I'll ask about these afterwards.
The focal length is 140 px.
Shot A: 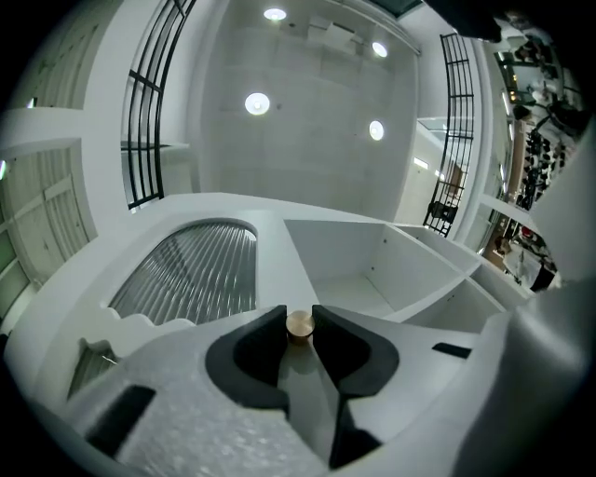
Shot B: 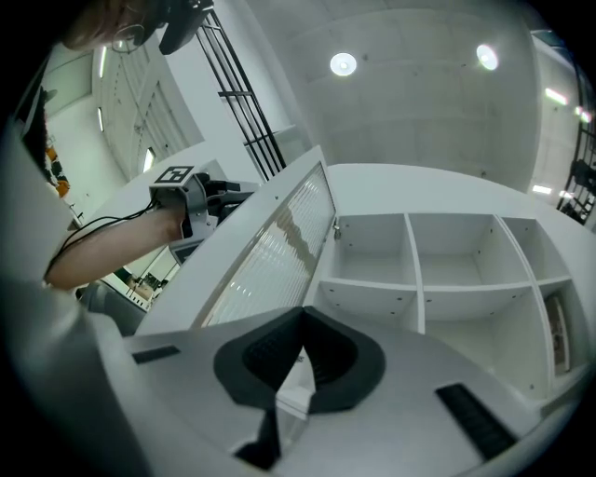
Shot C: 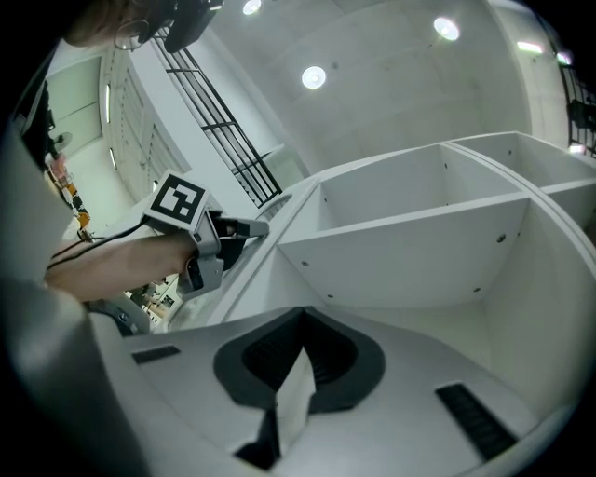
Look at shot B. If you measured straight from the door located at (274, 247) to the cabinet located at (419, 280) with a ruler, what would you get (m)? 0.35
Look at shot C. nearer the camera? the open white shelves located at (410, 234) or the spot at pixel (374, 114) open white shelves located at (410, 234)
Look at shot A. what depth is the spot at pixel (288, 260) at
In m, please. 0.16
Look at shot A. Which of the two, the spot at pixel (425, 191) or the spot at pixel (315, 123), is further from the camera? spot at pixel (425, 191)
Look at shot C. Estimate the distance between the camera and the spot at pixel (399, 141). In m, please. 3.18
